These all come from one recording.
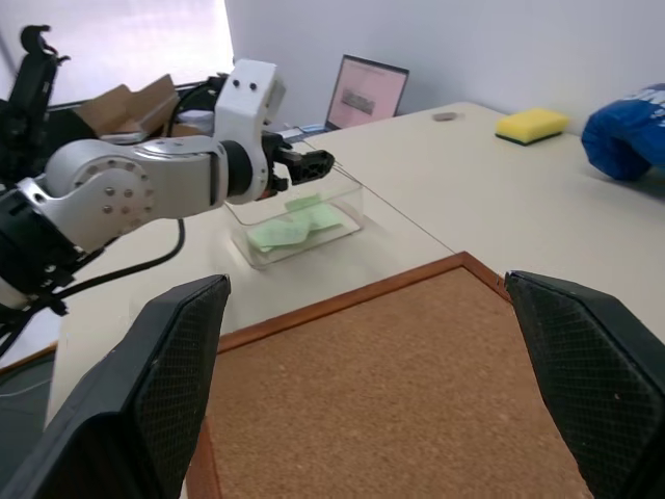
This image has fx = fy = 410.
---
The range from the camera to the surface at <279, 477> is 24 cm.
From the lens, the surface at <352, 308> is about 37 cm away.
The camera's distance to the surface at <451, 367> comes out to 30 cm.
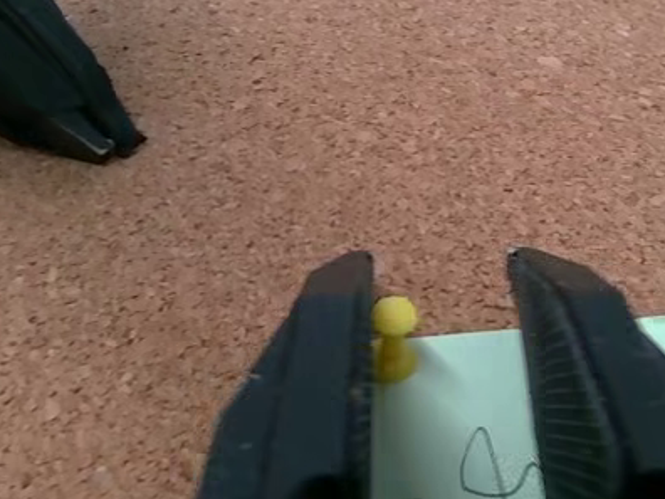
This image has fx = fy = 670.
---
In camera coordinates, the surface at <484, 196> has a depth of 13 cm.
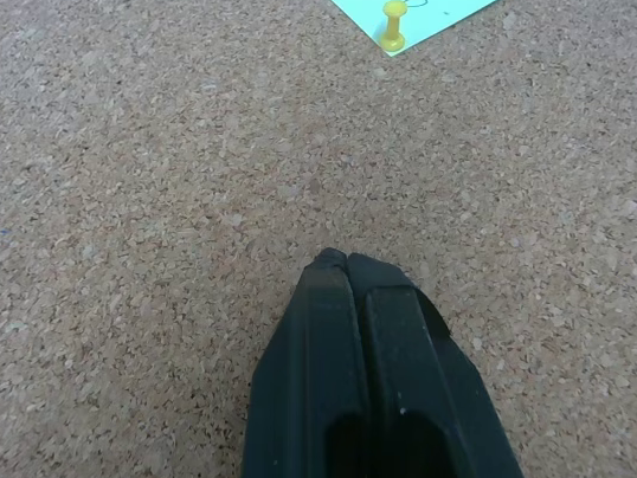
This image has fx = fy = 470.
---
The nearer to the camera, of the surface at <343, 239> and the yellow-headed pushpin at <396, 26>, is the surface at <343, 239>.
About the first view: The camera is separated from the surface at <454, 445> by 25 cm.
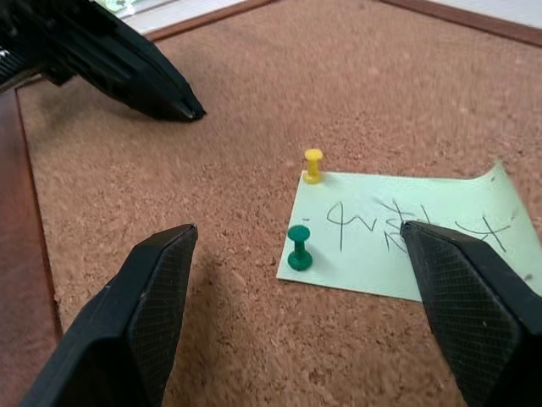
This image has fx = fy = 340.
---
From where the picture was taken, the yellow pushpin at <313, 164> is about 13 cm away.
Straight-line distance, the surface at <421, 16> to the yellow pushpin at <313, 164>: 18 cm.
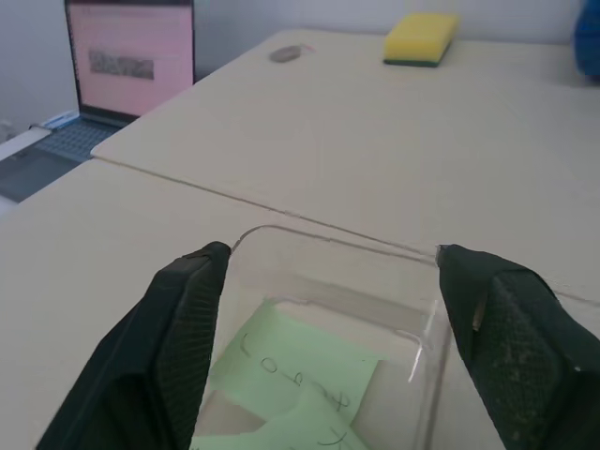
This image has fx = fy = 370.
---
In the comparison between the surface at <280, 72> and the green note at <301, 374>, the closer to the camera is the green note at <301, 374>.
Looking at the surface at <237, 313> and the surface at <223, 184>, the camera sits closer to the surface at <237, 313>.
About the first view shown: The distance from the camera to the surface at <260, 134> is 38 cm.
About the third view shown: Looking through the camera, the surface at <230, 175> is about 12 cm away.
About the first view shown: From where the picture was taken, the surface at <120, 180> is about 26 cm away.
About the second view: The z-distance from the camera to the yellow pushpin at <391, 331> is 10 cm.
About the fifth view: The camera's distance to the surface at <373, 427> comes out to 17 cm.
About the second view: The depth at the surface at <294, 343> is 7 cm.
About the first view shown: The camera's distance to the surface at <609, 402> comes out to 7 cm.
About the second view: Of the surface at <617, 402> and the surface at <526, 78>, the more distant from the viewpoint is the surface at <526, 78>.
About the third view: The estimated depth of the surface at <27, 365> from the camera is 10 cm.
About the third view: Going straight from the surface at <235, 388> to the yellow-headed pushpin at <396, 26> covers 11 cm.
